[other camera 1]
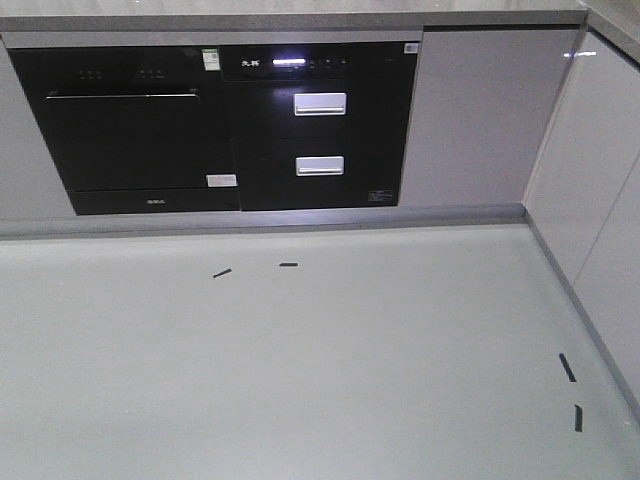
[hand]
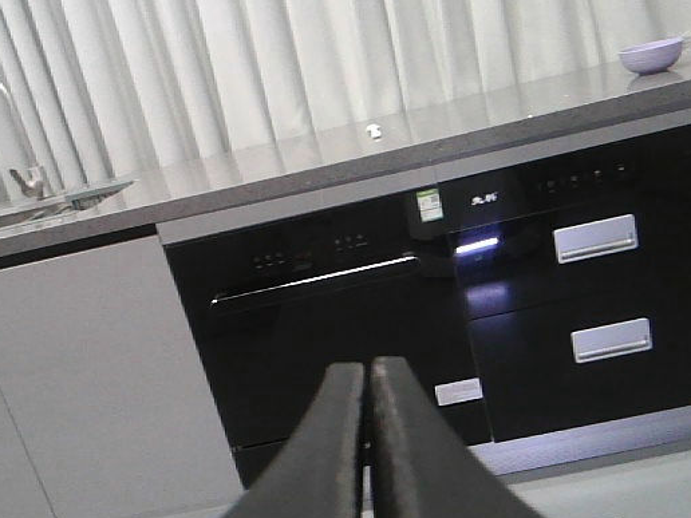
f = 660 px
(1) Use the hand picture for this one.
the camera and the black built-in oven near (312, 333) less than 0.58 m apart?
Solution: no
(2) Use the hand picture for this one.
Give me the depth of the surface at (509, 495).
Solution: 0.08 m
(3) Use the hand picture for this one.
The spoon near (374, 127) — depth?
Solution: 1.61 m
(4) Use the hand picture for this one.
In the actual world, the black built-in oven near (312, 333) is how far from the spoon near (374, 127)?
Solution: 0.53 m
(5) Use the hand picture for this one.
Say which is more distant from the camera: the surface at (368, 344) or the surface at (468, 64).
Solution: the surface at (468, 64)
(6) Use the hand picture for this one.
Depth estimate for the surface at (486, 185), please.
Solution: 1.34 m
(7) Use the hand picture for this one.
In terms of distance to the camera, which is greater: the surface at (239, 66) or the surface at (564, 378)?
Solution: the surface at (239, 66)
